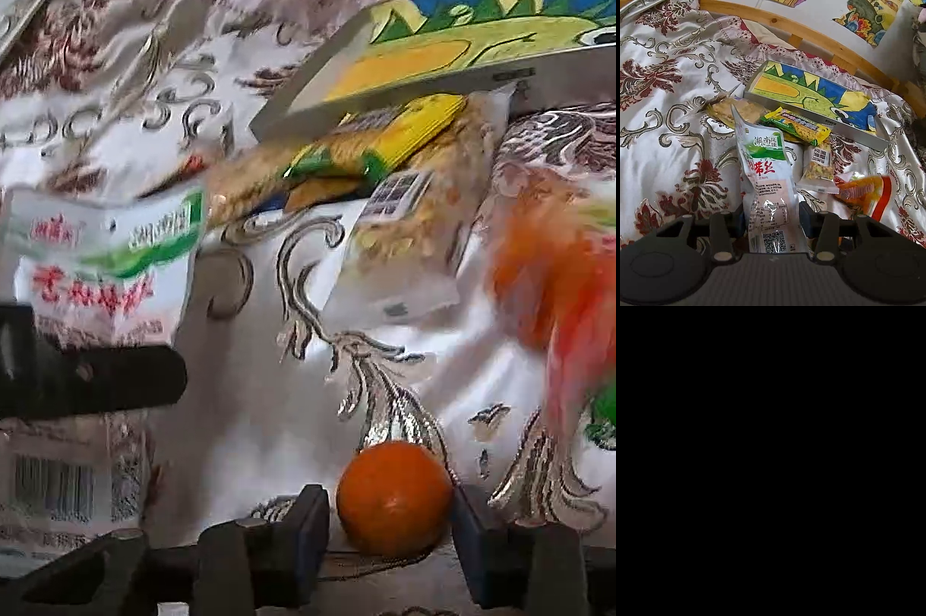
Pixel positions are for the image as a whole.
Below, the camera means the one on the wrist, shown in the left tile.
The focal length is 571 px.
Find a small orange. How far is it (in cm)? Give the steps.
Location: (394, 498)
Edges: (395, 441), (395, 559)
Size in pixels = 559 − 441 = 118 px
Real size ≈ 2.9 cm
Distance = focal length × real size ÷ size in pixels = 571 × 2.9 ÷ 118 = 14.0 cm
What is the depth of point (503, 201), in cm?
22.6
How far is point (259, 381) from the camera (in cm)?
20.7
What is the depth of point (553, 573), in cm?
7.9
